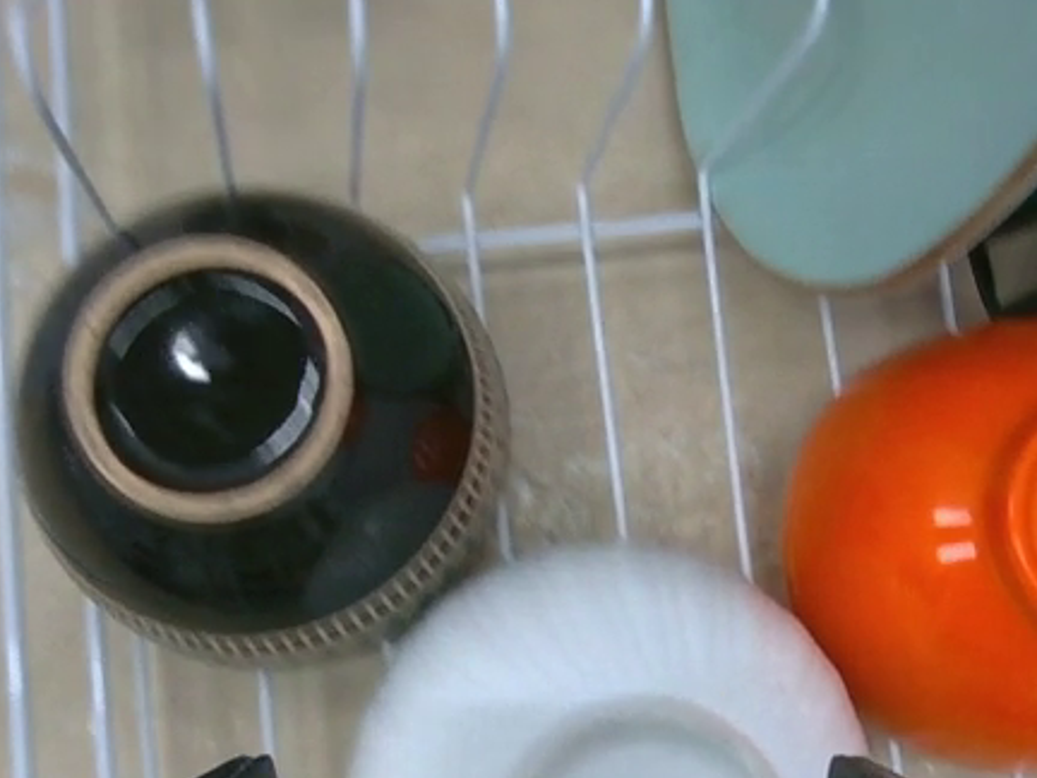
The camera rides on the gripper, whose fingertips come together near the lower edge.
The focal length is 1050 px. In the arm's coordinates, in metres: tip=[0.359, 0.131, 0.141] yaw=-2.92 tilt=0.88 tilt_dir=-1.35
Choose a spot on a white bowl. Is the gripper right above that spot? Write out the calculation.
White bowl: pixel (608, 721)
Where the gripper would land: (551, 751)
Error right in the image ≈ 0.011 m
Error up in the image ≈ 0.006 m
Image right, in the arm's axes = (cos(yaw), sin(yaw)) = (cos(-2.92), sin(-2.92)) = (-0.976, -0.220)
Image up, in the arm's axes = (-sin(yaw), cos(yaw)) = (0.220, -0.976)
Move = error right × image right + error up × image up = 0.011 × (-0.976, -0.220) + 0.006 × (0.220, -0.976) = (-0.009, -0.008) m
New position = tip + move = (0.359, 0.131) + (-0.009, -0.008) = (0.350, 0.123) m
Distance to move = √((-0.009)² + (-0.008)²) = 0.012 m
Lined up (within 0.02 m)? 0.012 < 0.02, so yes
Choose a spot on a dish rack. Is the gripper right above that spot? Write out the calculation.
Dish rack: pixel (678, 361)
Where the gripper would land: (551, 751)
Error right in the image ≈ 0.035 m
Error up in the image ≈ 0.099 m
Image right, in the arm's axes = (cos(yaw), sin(yaw)) = (cos(-2.92), sin(-2.92)) = (-0.976, -0.220)
Image up, in the arm's axes = (-sin(yaw), cos(yaw)) = (0.220, -0.976)
Move = error right × image right + error up × image up = 0.035 × (-0.976, -0.220) + 0.099 × (0.220, -0.976) = (-0.012, -0.104) m
New position = tip + move = (0.359, 0.131) + (-0.012, -0.104) = (0.347, 0.027) m
Distance to move = √((-0.012)² + (-0.104)²) = 0.105 m
Lined up (within 0.02 m)? 0.105 ≥ 0.02, so no
